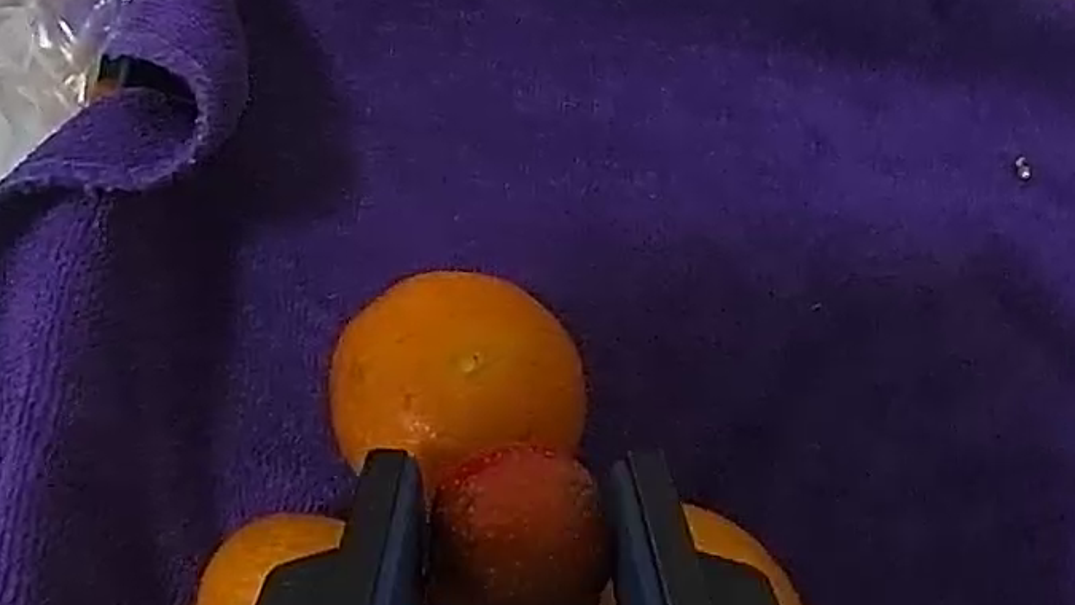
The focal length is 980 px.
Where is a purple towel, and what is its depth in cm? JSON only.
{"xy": [860, 222], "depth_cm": 21.1}
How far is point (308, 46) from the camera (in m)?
0.204
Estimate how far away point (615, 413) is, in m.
0.170
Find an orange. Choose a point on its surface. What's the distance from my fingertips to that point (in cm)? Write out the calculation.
Where the fingertips would meet: at (512, 487), depth ≈ 13.1 cm
Orange: at (453, 365), depth ≈ 13.9 cm
Forward = object depth - fingertip depth = 13.9 - 13.1 = 0.8 cm
Right of the fingertips ≈ -0.9 cm
Down from the fingertips ≈ -1.6 cm
Total distance = sqrt(forward^2 + right^2 + down^2) = sqrt(0.8^2 + (-0.9)^2 + (-1.6)^2) = 2.0 cm
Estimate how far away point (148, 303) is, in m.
0.144
